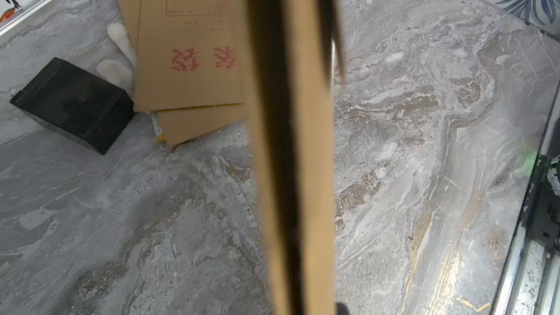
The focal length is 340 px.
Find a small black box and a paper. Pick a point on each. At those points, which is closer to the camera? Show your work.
Small black box: at (69, 98), depth ≈ 38.5 cm
Paper: at (185, 75), depth ≈ 45.2 cm
Depths: 38.5 < 45.2
Answer: small black box
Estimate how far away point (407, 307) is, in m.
0.373
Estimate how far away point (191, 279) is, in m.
0.360
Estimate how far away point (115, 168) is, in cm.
39.9
